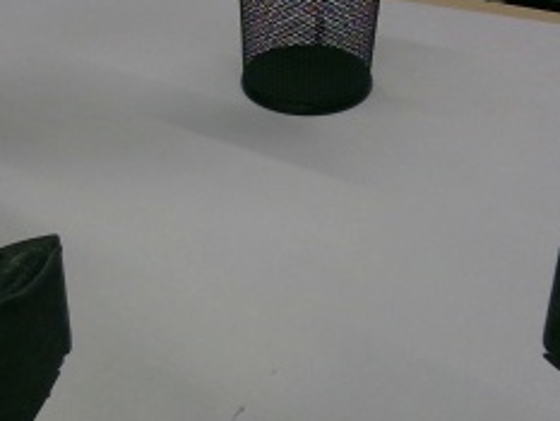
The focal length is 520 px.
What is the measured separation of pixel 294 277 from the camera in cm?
21.4

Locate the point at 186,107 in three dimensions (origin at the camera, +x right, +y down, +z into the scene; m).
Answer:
(-0.057, -0.063, 0.317)

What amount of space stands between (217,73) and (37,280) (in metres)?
0.295

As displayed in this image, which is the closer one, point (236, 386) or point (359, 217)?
point (236, 386)

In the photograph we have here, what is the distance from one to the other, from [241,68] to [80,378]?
9.40 inches

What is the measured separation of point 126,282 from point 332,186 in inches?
4.29

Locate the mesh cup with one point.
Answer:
(308,27)

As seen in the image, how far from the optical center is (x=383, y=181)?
263mm

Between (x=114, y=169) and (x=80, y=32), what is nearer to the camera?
(x=114, y=169)

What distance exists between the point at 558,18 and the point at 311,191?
346 mm

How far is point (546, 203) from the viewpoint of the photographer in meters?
0.251

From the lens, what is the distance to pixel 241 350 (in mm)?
188

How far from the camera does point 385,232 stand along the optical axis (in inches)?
9.25

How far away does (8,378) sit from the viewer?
65 mm

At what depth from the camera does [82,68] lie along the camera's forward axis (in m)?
0.355

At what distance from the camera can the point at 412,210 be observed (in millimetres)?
246

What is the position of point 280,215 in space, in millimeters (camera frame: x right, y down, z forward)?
(0, 2, 244)

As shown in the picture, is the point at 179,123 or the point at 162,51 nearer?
the point at 179,123
